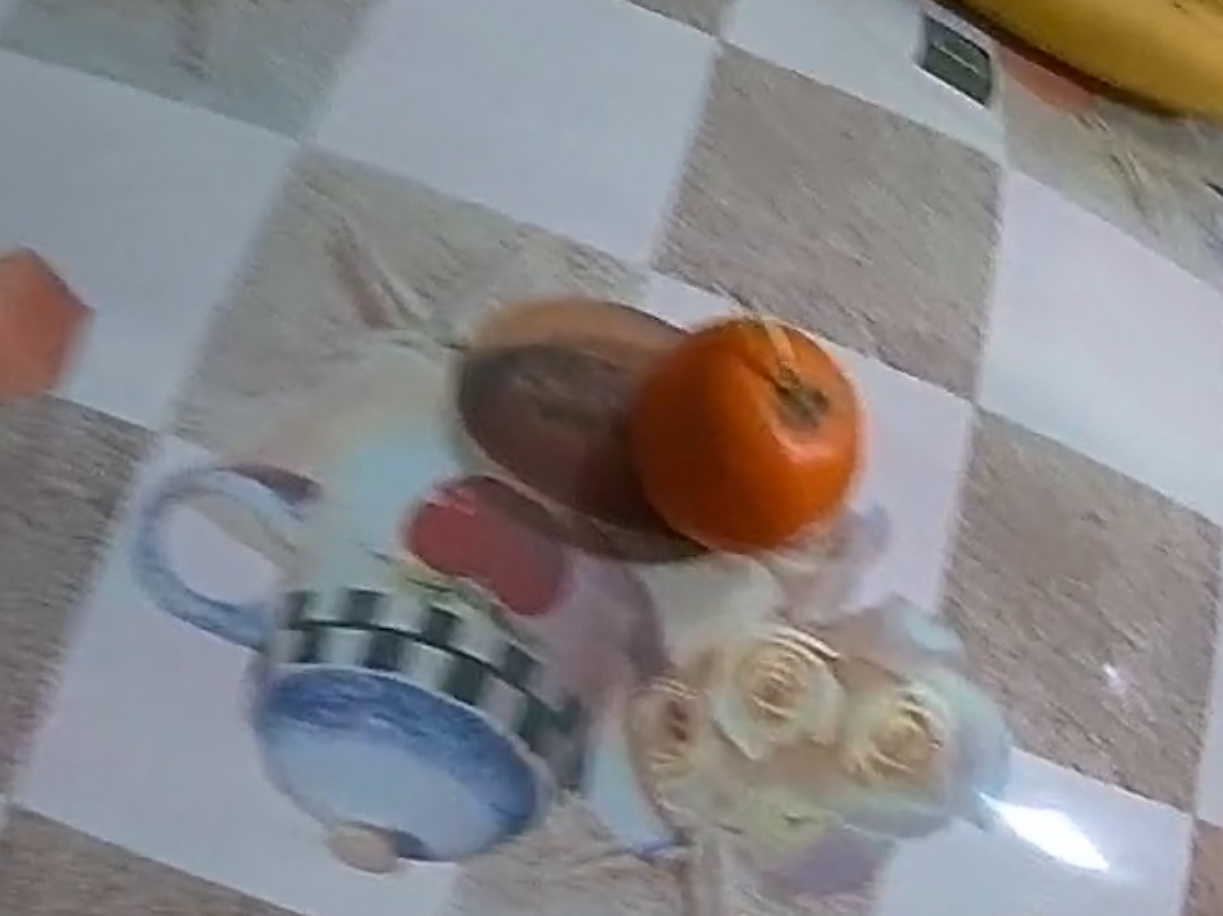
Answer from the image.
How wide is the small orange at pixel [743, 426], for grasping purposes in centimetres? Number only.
3.6
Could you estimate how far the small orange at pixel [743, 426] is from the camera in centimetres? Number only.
16.3
